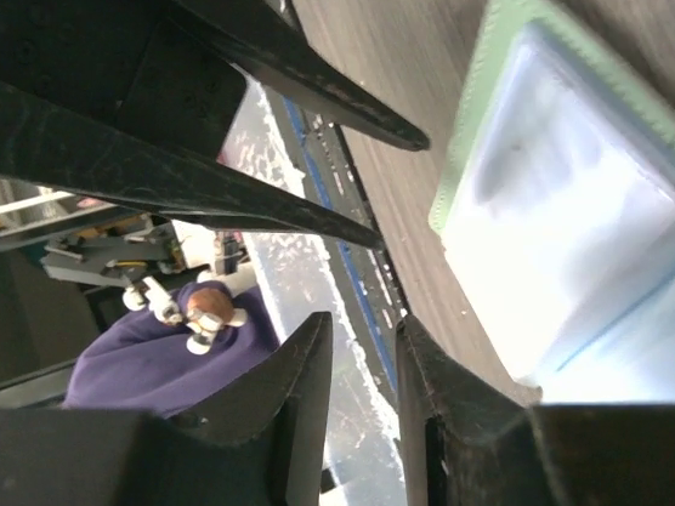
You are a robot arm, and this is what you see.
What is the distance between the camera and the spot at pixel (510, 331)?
Estimated at 6.5 in.
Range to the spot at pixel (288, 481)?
The spot at pixel (288, 481) sits about 2.8 in away.
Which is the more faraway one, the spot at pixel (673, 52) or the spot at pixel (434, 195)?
It would be the spot at pixel (434, 195).
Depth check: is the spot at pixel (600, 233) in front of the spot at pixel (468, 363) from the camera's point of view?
Yes
